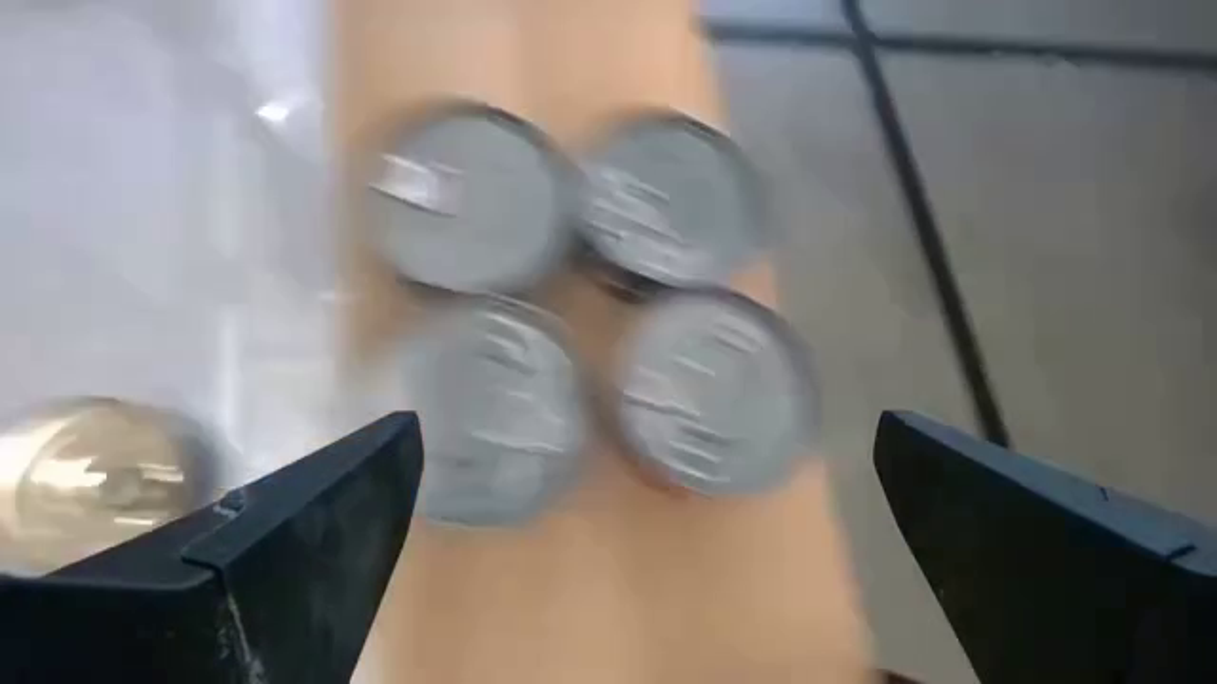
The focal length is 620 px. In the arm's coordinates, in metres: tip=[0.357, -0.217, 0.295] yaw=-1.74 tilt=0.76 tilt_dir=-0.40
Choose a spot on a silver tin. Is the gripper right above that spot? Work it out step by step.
Silver tin: at (715, 407)
Spot straight below the gripper: (550, 524)
Gap right in the picture ≈ 0.060 m
Gap up in the picture ≈ 0.043 m
Picture right, in the arm's axes = (cos(yaw), sin(yaw)) = (cos(-1.74), sin(-1.74)) = (-0.168, -0.986)
Picture up, in the arm's axes = (-sin(yaw), cos(yaw)) = (0.986, -0.168)
Move = gap right · picture right + gap up · picture up = 0.060 · (-0.168, -0.986) + 0.043 · (0.986, -0.168) = (0.032, -0.066) m
Target = tip + move = (0.357, -0.217) + (0.032, -0.066) = (0.389, -0.283) m
Length of the move = √(0.032² + (-0.066)²) = 0.073 m
Lined up (within 0.02 m)? 0.073 ≥ 0.02, so no
